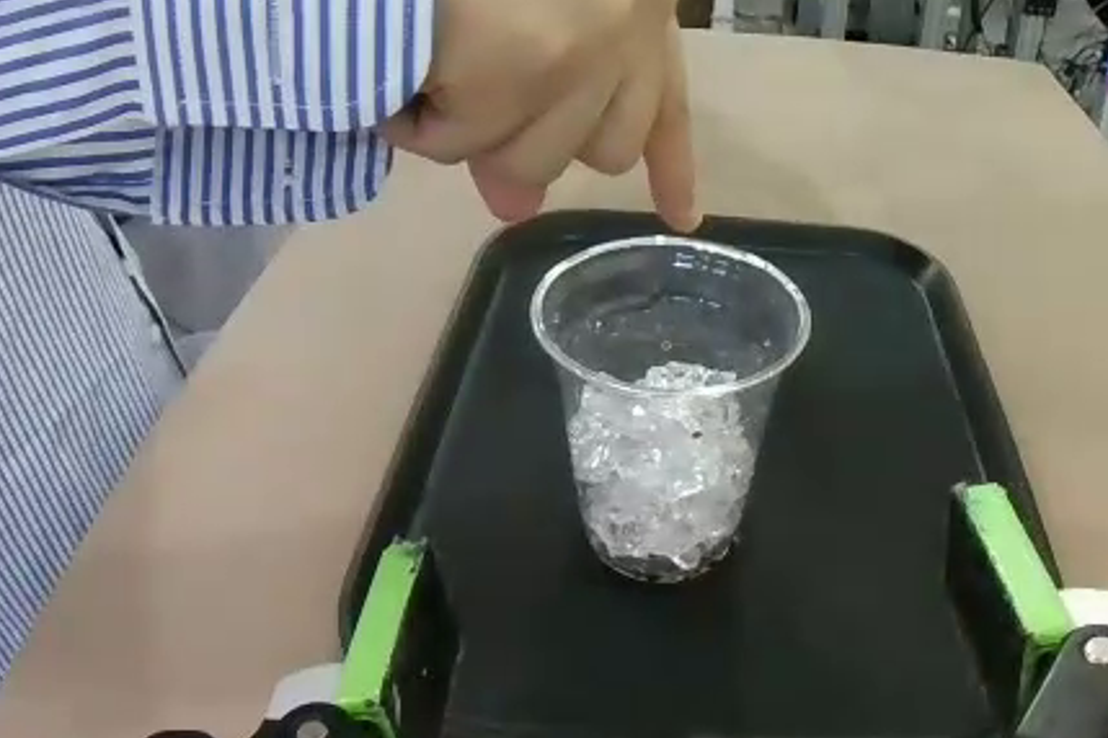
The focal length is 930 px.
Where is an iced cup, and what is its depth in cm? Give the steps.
Position in the image: (667, 336)
Edge pixels: (650, 238), (728, 546)
Apparent size = sqrt((728 - 650)^2 + (546 - 238)^2) = 318 px
Real size: about 11.8 cm
Depth = focal length * real size / apparent size = 930 * 11.8 / 318 = 34.5 cm
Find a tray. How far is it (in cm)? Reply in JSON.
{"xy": [817, 648], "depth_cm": 31.9}
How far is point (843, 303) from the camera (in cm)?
50.7
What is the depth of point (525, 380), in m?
0.437
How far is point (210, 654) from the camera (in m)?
0.294
